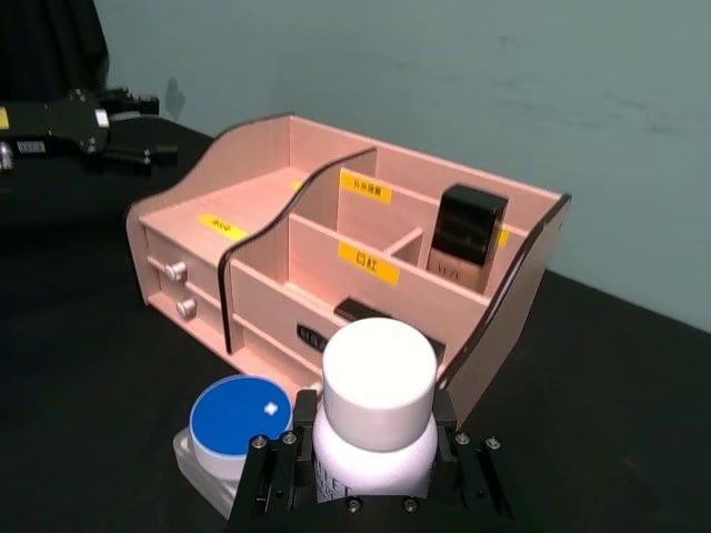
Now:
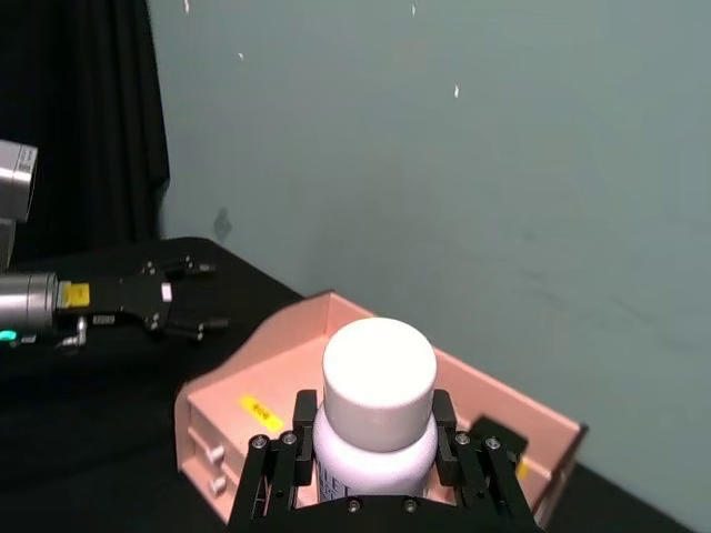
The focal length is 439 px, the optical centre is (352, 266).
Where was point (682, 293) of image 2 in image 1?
[671, 65]
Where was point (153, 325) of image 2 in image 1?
[90, 149]
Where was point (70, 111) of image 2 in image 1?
out of view
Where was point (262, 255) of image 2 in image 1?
[221, 124]
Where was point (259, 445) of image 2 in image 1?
on the gripper
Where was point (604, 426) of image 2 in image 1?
[584, 234]
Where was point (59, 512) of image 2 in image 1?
[21, 345]
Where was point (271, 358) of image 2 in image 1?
[231, 185]
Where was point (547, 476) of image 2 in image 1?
[525, 235]
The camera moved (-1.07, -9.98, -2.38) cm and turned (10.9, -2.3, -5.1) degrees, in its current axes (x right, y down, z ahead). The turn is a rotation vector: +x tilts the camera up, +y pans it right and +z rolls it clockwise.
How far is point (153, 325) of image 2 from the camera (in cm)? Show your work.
In image 1: (90, 149)
Lens distortion: small
Without the rotation = (90, 149) rotated by (-10.9, 2.3, 5.1) degrees = (129, 216)
Shift in y = 216 - 325 = -109 px
Pixels from centre = 216 - 266 = -50 px
Depth = (focal length * move down - pixels from centre * move ahead) / shift = (439 * (-9.98) - (-50) * (-2.38)) / (-109) = (-4381.22 - 119) / (-109) = -4500.22 / (-109) = 41.3 cm
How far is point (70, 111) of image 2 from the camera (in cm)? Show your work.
In image 1: out of view, so can't triangulate
Depth ~ 93.7 cm
